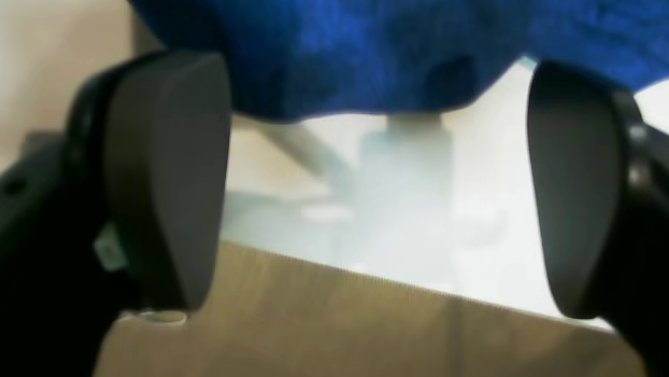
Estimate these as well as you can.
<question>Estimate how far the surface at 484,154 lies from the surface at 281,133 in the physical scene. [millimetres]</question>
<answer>70 mm</answer>
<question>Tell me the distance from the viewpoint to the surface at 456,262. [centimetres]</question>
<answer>22.6 cm</answer>
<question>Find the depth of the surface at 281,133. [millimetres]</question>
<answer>190 mm</answer>
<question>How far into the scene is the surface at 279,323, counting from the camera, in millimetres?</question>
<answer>1111 mm</answer>
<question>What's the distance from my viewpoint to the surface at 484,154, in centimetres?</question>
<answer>20.2 cm</answer>
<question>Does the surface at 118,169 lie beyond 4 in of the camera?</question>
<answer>no</answer>
